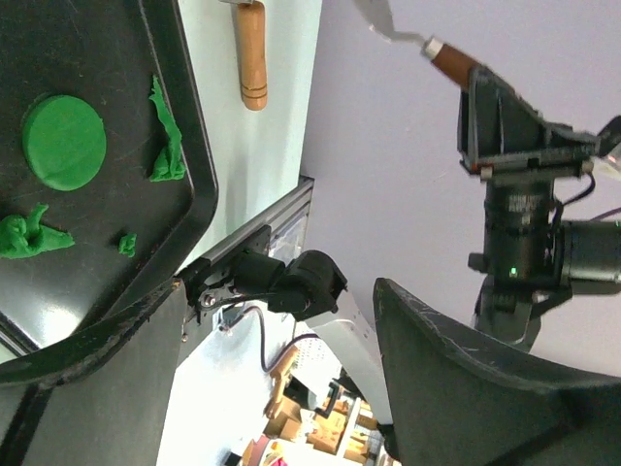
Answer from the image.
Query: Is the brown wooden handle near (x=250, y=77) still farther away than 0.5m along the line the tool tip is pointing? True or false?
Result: false
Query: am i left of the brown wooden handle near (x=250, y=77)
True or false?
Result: false
